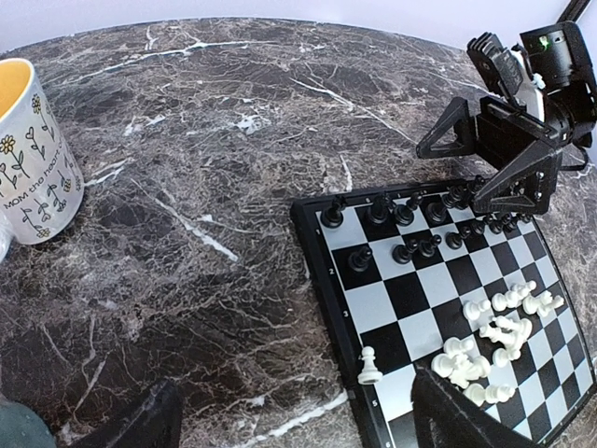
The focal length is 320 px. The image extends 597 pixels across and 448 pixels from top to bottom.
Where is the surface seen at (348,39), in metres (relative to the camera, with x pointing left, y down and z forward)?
(-0.088, -0.283, 0.428)

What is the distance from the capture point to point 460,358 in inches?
7.94

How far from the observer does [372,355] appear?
0.193 m

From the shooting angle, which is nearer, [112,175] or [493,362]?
[493,362]

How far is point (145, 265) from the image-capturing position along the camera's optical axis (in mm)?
217

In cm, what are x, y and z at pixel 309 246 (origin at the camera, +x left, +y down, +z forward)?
(-1.3, 1.6, 23.1)

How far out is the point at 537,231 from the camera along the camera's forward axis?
29.0 centimetres

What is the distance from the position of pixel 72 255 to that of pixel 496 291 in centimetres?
35.4

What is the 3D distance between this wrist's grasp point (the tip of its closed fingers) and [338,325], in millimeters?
118

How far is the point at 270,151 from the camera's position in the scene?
0.288 m

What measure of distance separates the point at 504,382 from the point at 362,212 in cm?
18.9

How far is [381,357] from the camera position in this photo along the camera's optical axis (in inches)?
7.83

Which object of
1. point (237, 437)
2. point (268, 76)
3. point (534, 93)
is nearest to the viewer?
point (237, 437)

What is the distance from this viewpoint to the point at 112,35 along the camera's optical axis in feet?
1.148

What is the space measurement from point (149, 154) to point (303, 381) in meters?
0.225

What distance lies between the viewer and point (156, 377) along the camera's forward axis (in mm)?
181

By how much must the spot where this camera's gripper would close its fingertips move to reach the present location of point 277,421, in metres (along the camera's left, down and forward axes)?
(0.011, 0.074, 0.090)

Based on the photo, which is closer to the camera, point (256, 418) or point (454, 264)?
point (256, 418)

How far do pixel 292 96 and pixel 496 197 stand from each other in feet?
0.758

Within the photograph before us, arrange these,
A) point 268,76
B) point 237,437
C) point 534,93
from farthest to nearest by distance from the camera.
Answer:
point 268,76 → point 534,93 → point 237,437

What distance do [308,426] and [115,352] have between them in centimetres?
13.9

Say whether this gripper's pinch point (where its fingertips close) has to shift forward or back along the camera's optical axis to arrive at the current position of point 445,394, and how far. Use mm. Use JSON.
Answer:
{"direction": "back", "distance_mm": 20}

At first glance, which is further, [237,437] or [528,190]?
[528,190]

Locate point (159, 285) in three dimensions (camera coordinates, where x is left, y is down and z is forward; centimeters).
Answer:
(9.3, 4.2, 21.2)

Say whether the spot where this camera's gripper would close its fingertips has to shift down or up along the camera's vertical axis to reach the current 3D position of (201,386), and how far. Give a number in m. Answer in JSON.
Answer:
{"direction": "down", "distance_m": 0.051}

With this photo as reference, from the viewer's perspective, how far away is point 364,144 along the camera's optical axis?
316mm

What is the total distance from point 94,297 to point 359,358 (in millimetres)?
190
